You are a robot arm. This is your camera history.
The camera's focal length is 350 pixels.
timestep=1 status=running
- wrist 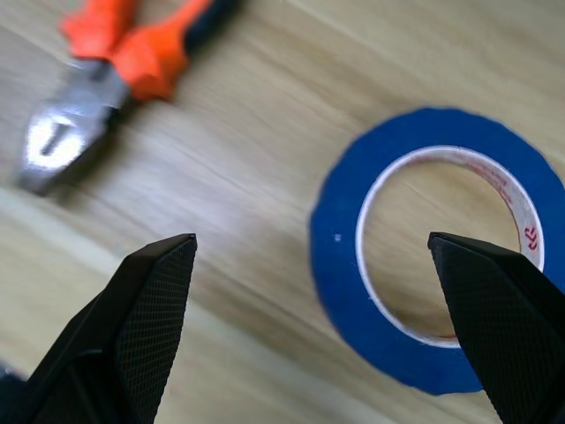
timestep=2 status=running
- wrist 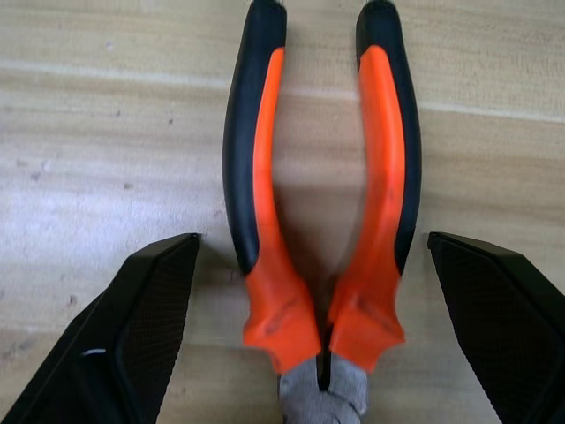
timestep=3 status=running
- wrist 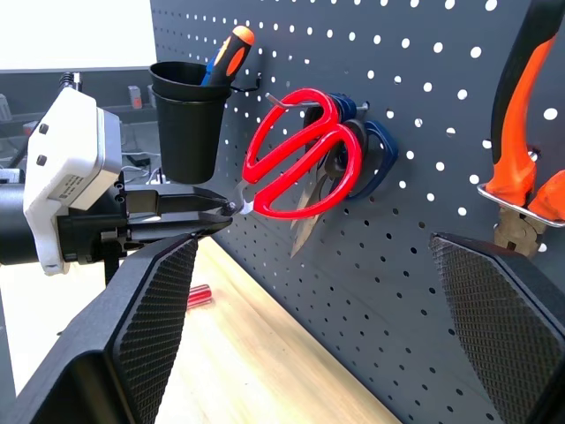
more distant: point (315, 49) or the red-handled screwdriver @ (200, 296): The red-handled screwdriver @ (200, 296).
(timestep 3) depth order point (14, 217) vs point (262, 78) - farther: Point (262, 78).
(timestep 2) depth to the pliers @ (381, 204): 9 centimetres.
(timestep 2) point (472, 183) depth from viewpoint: 11 centimetres.
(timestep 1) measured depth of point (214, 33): 16 centimetres.
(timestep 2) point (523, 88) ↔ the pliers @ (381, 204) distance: 8 centimetres.
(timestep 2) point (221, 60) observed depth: 11 centimetres.
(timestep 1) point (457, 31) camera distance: 18 centimetres.
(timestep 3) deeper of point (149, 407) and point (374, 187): Point (374, 187).
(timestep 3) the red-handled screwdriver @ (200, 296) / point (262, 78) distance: 28 centimetres.
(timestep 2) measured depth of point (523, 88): 12 centimetres.
